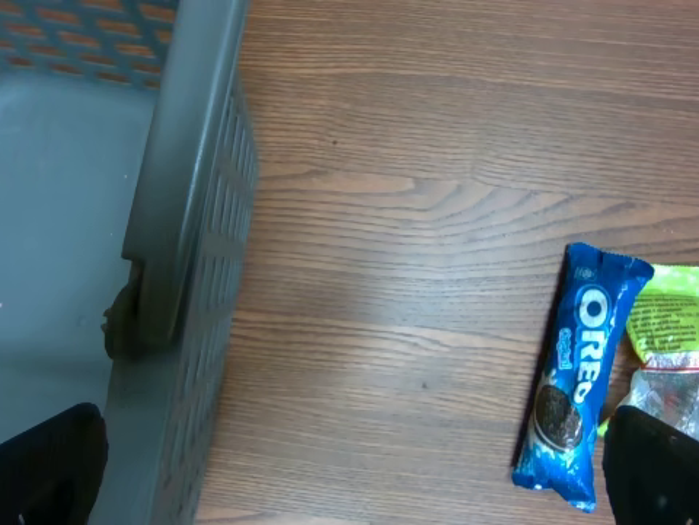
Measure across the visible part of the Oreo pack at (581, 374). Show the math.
True span ≈ 18.5 cm
Edge pixels: (553, 487), (612, 254)
Span in the image = √((612 − 553)² + (487 − 254)²) = 240 px
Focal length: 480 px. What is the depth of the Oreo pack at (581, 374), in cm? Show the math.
Depth = focal length × true span ÷ span in the image = 480 × 18.5 ÷ 240 = 37.0 cm
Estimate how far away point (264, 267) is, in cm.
39.1
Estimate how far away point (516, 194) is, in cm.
39.4
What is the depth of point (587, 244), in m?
0.39
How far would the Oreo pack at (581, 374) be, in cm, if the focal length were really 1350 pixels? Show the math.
Depth = focal length × true span ÷ span in the image = 1350 × 18.5 ÷ 240 = 104.1 cm
